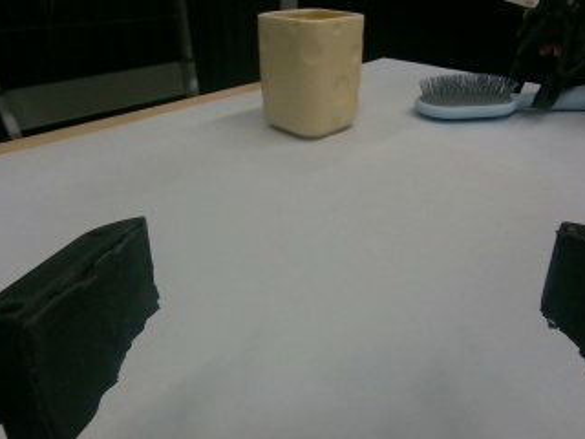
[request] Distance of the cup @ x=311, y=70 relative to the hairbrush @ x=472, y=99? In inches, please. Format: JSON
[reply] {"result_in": 8.0}
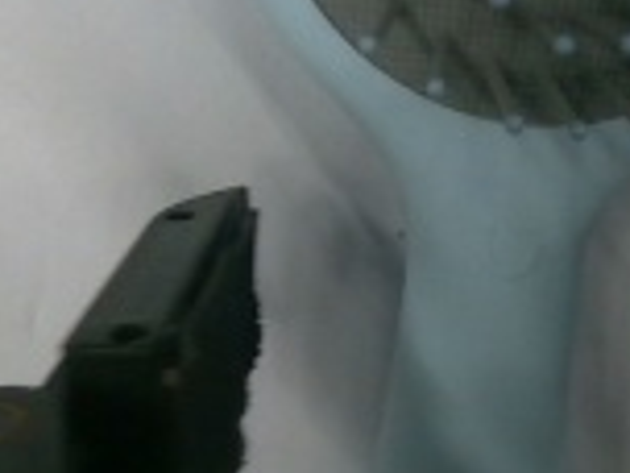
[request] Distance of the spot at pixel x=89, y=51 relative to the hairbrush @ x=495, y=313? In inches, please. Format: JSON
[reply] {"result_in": 2.4}
